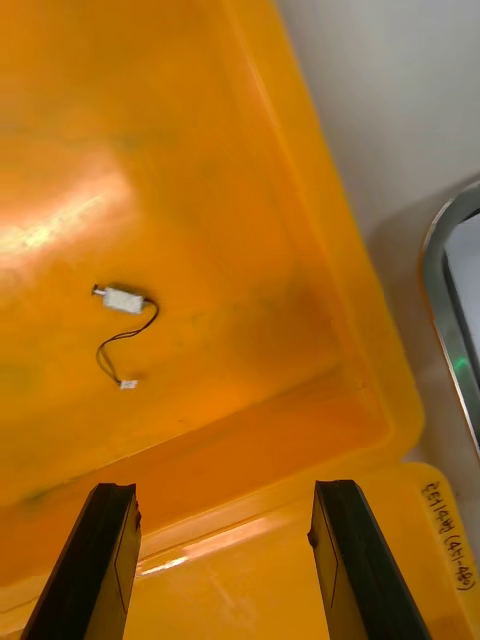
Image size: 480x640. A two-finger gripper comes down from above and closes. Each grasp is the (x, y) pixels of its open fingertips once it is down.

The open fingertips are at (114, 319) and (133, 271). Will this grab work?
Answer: Yes

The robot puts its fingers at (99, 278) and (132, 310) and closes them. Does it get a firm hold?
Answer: No

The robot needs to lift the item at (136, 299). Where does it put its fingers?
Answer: [[113, 322], [127, 268]]

